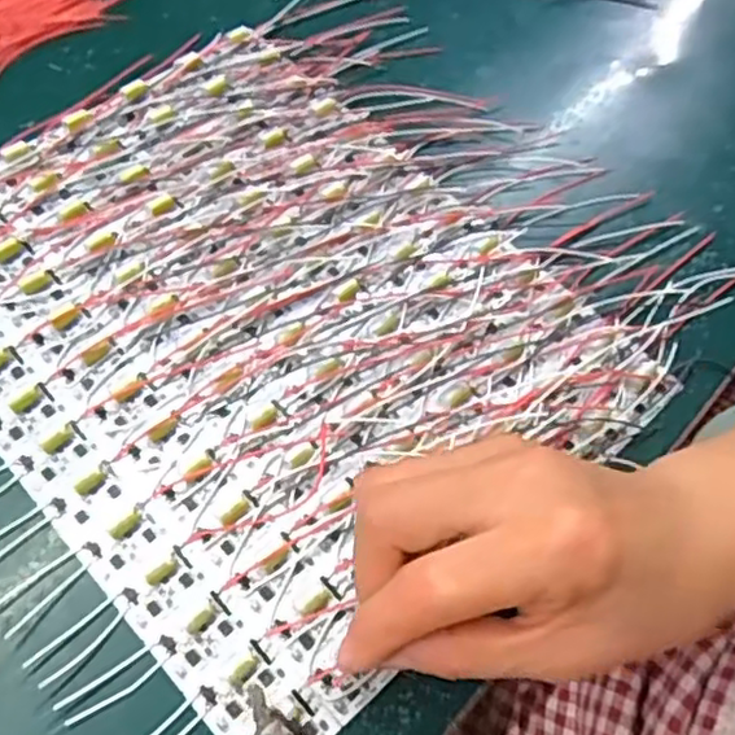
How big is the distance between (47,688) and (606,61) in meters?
0.431

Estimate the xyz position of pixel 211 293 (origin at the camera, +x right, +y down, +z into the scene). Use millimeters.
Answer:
(-69, -32, 339)

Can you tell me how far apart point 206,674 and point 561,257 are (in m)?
0.245

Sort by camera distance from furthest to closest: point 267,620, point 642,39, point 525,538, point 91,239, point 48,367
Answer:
point 642,39 > point 91,239 > point 48,367 > point 267,620 > point 525,538

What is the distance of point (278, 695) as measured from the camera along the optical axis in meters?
0.267

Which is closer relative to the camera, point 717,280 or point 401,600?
point 401,600

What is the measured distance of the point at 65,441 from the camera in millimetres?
294

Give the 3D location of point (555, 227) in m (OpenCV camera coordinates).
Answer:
(0.088, -0.067, 0.394)

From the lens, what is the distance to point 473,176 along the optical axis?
15.87 inches

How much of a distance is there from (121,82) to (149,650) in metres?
0.286

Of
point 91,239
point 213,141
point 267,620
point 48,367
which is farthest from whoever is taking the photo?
point 213,141

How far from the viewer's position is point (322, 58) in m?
0.423

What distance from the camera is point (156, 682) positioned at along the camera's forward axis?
0.856 feet

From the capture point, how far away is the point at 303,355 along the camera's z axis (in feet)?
1.088

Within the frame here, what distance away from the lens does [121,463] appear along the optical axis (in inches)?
11.63

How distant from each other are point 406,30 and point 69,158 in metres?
0.205

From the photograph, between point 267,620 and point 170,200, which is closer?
point 267,620

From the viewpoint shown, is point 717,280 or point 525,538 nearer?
point 525,538

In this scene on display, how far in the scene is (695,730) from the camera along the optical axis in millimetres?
331

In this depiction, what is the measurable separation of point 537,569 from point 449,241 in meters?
0.190

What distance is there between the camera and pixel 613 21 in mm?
491

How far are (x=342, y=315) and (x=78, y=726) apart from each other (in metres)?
0.192

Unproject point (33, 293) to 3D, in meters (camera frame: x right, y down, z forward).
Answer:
(-0.146, -0.032, 0.324)
